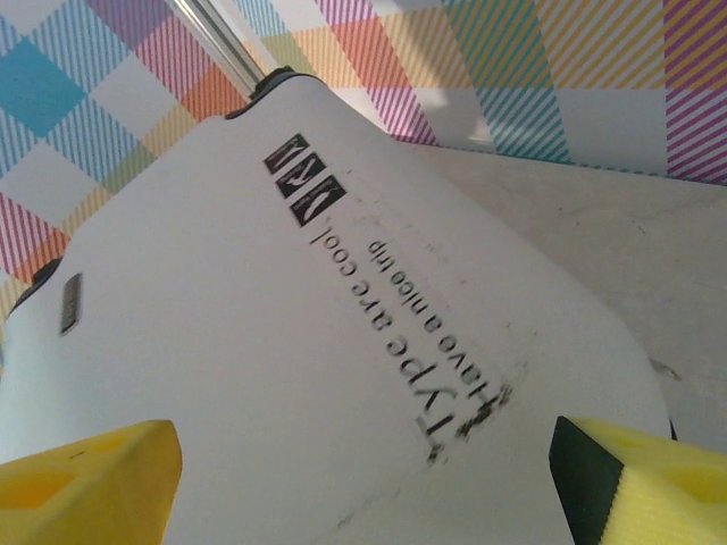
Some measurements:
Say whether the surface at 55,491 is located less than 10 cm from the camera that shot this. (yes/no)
yes

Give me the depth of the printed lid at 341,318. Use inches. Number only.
6.5

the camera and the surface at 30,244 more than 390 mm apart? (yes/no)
yes

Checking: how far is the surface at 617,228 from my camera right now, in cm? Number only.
36.8

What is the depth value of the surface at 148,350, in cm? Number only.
21.6

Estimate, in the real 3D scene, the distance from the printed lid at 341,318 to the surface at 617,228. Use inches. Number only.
12.0

